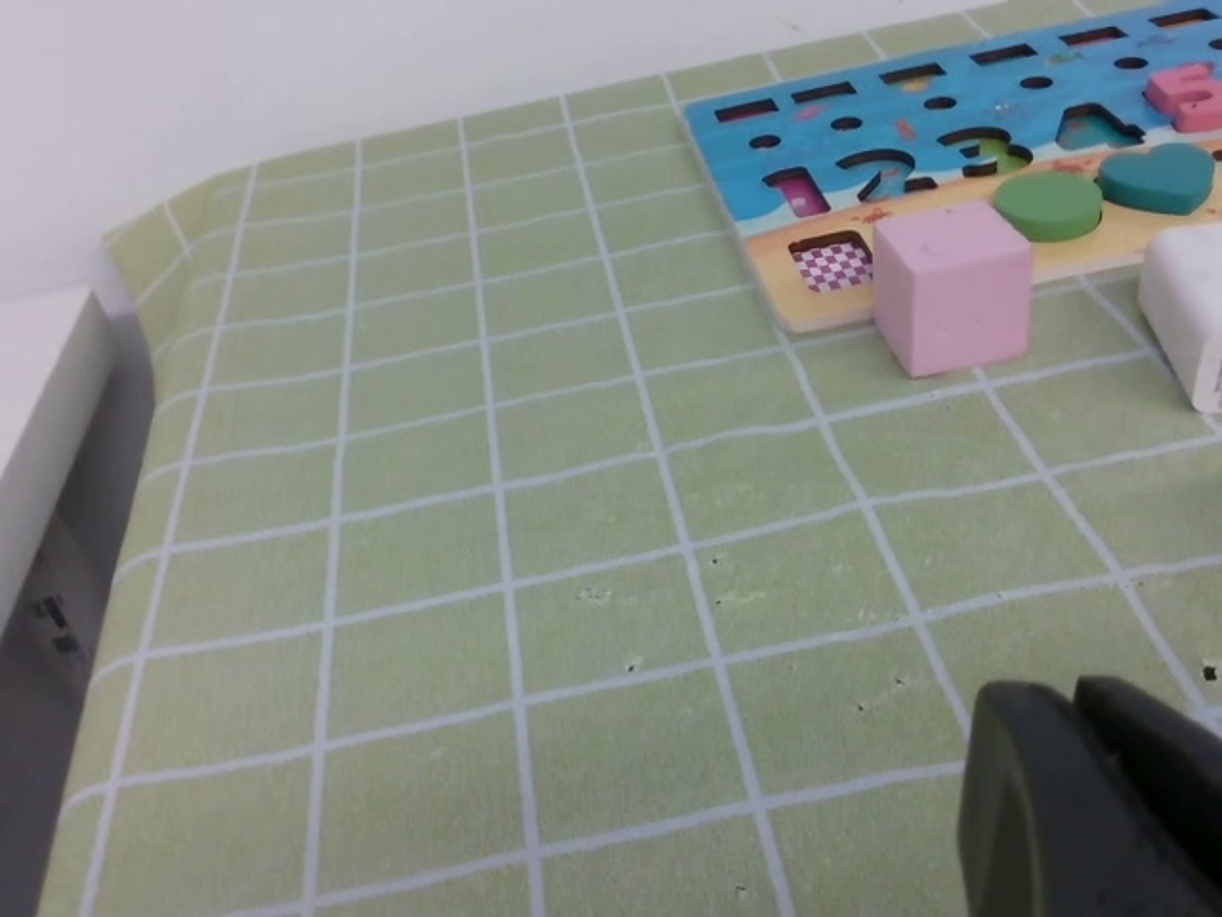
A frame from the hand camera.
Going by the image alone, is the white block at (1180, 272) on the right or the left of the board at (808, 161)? right
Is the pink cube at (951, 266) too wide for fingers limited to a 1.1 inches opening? yes
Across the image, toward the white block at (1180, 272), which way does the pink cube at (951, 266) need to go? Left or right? right
